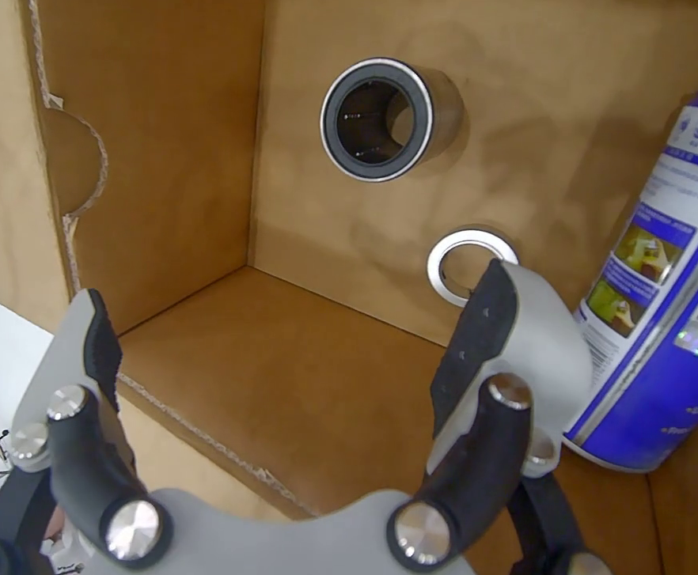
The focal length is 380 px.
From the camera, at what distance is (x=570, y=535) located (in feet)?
0.255

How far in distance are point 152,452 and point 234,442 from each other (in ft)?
0.175

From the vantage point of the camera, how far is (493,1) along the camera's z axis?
186 mm

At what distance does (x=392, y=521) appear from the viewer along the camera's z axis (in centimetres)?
6.2

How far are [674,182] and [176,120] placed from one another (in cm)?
23.2

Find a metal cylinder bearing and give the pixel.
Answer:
(389, 119)

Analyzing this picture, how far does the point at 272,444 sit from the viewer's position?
7.16 inches

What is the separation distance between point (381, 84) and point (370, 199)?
9.1cm

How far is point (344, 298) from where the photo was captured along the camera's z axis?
0.295 m

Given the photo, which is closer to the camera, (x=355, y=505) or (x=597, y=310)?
(x=355, y=505)

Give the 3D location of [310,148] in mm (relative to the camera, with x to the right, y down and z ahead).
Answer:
(-29, -96, 257)

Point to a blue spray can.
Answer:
[696,264]

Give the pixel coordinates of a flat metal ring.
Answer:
(465, 258)

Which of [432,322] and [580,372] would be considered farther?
[432,322]

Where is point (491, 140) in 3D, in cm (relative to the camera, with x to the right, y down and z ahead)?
(7.5, -7.9, 21.2)

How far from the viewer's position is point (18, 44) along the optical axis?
12.4cm

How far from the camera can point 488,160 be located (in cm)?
21.7

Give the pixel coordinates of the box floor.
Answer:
(590, 106)

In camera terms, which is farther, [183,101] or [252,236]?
[252,236]

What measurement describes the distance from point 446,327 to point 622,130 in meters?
0.145

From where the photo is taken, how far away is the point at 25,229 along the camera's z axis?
0.556 feet
